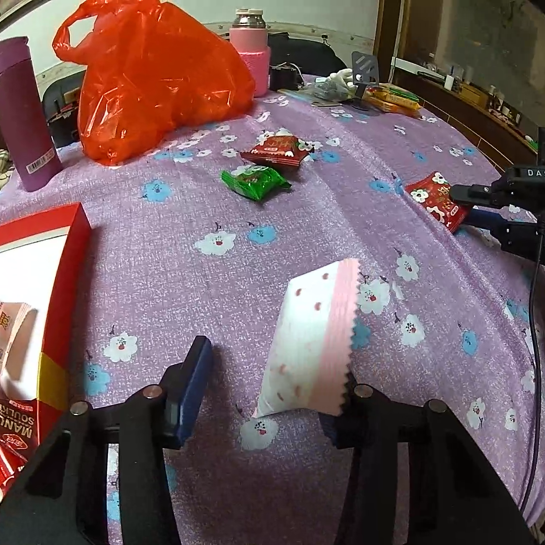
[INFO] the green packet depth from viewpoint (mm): 195
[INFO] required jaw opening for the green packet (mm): 48
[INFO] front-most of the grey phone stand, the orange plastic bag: orange plastic bag
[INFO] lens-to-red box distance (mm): 126
